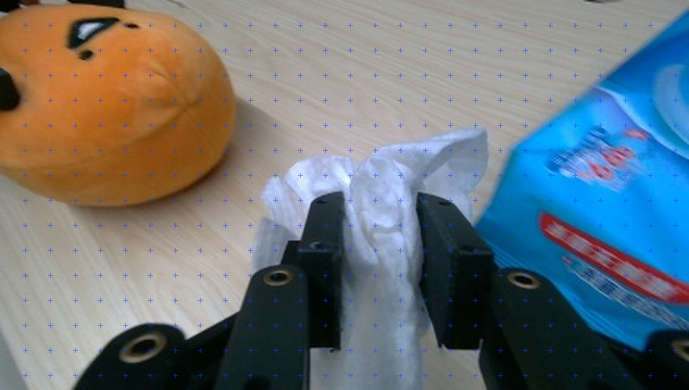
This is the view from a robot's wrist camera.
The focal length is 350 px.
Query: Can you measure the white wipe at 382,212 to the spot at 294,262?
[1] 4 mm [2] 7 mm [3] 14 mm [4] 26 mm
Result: [4]
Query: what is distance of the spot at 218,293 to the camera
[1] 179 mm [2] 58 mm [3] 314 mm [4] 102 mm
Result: [1]
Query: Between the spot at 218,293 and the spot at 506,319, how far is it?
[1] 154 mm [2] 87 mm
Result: [1]
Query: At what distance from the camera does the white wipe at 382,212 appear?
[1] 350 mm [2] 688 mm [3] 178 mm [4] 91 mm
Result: [4]
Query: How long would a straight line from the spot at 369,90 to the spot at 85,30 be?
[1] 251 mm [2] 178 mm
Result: [2]
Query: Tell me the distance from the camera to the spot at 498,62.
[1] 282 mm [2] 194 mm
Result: [1]
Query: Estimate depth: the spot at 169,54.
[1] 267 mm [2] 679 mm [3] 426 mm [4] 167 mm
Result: [4]
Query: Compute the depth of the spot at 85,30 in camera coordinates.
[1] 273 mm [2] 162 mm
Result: [2]
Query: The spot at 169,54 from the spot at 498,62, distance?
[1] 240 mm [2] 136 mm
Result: [1]
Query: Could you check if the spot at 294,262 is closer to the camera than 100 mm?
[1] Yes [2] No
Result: [1]
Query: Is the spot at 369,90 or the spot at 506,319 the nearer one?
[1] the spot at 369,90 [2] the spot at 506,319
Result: [2]
